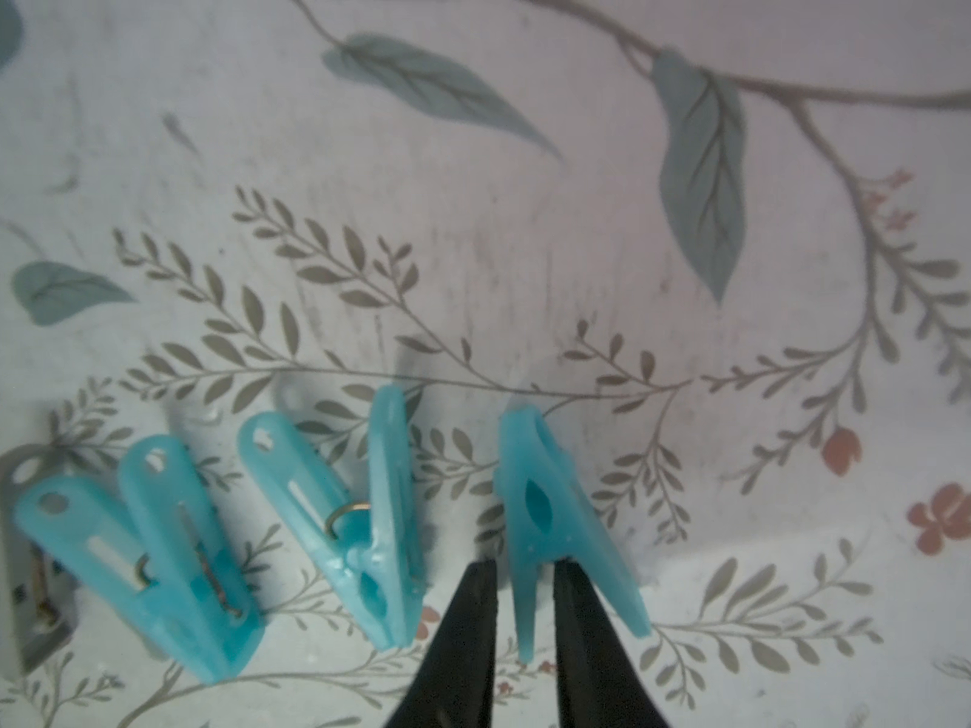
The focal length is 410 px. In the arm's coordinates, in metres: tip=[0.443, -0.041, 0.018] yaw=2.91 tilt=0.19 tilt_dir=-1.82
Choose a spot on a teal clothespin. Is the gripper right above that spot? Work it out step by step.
Teal clothespin: at (554, 529)
Where the gripper would land: (526, 588)
Error right in the picture ≈ 0.006 m
Error up in the picture ≈ 0.018 m
Picture right, in the arm's axes = (cos(yaw), sin(yaw)) = (cos(2.91), sin(2.91)) = (-0.973, 0.230)
Picture up, in the arm's axes = (-sin(yaw), cos(yaw)) = (-0.230, -0.973)
Move = error right * picture right + error up * picture up = 0.006 * (-0.973, 0.230) + 0.018 * (-0.230, -0.973) = (-0.010, -0.016) m
Target = tip + move = (0.443, -0.041) + (-0.010, -0.016) = (0.433, -0.057) m
Length of the move = sqrt((-0.010)^2 + (-0.016)^2) = 0.019 m
Lined up (within 0.02 m)? 0.019 < 0.02, so yes
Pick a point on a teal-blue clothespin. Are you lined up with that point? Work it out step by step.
Teal-blue clothespin: at (195, 620)
Where the gripper would land: (526, 588)
Error right in the picture ≈ -0.073 m
Error up in the picture ≈ -0.002 m
Picture right, in the arm's axes = (cos(yaw), sin(yaw)) = (cos(2.91), sin(2.91)) = (-0.973, 0.230)
Picture up, in the arm's axes = (-sin(yaw), cos(yaw)) = (-0.230, -0.973)
Move = error right * picture right + error up * picture up = -0.073 * (-0.973, 0.230) + (-0.002) * (-0.230, -0.973) = (0.071, -0.015) m
Target = tip + move = (0.443, -0.041) + (0.071, -0.015) = (0.514, -0.056) m
Length of the move = sqrt(0.071^2 + (-0.015)^2) = 0.073 m
Lined up (within 0.02 m)? 0.073 >= 0.02, so no
